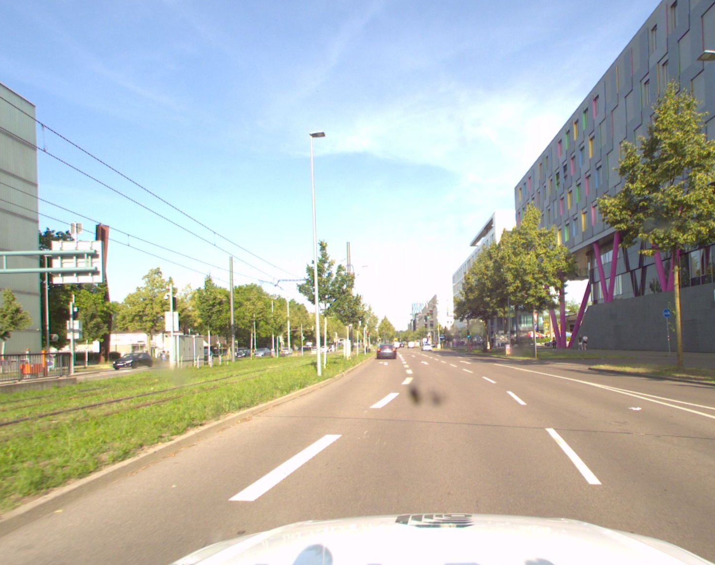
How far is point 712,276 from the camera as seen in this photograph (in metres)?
31.5

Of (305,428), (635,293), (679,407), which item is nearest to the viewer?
(305,428)

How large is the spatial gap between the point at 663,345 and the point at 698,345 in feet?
14.8

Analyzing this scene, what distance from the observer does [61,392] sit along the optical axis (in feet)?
58.4

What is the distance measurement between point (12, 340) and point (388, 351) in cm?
3499

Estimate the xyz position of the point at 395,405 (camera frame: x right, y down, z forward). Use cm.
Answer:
(89, 271, 1016)

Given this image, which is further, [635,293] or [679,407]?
[635,293]

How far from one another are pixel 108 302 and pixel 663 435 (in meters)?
65.4

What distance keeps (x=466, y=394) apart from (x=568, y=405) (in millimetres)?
2950

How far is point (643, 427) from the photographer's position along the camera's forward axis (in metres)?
6.63

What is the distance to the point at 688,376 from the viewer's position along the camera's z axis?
14970 millimetres

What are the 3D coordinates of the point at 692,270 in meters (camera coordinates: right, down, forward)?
(26.73, -1.07, 34.02)

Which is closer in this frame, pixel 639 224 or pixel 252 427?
pixel 252 427

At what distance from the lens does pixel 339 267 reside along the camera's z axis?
24955mm

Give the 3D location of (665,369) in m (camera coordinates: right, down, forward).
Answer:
(12.97, 3.53, 17.67)

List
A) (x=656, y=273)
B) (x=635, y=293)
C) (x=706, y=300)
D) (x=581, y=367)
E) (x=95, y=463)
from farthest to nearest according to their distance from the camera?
(x=635, y=293) → (x=656, y=273) → (x=706, y=300) → (x=581, y=367) → (x=95, y=463)

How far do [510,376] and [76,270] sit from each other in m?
23.6

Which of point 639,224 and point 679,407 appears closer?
point 679,407

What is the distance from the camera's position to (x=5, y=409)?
12.9m

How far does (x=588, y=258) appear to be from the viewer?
2184 inches

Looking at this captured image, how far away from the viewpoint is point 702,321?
3031 centimetres

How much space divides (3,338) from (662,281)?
173ft

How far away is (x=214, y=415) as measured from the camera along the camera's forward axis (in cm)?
895
